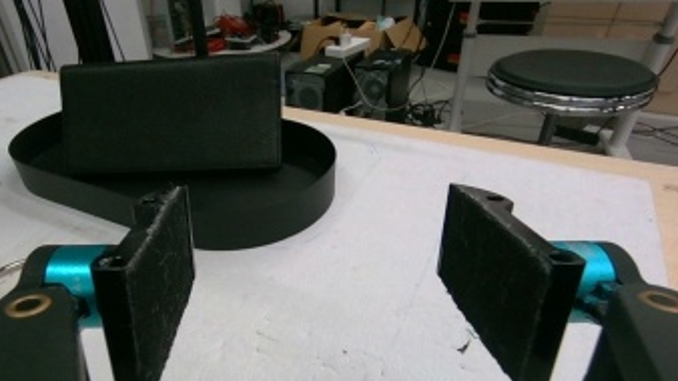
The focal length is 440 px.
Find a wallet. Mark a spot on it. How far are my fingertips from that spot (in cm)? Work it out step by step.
Where the fingertips would meet: at (317, 265), depth ≈ 11.2 cm
Wallet: at (159, 115), depth ≈ 35.7 cm
Ahead = object depth − fingertip depth = 35.7 − 11.2 = 24.5 cm
Right of the fingertips ≈ -11.0 cm
Down from the fingertips ≈ -10.9 cm
Distance = √(ahead² + right² + down²) = √(24.5² + (-11.0)² + (-10.9)²) = 29.0 cm
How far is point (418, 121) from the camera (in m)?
1.975
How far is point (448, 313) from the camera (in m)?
0.231
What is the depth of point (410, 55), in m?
1.763
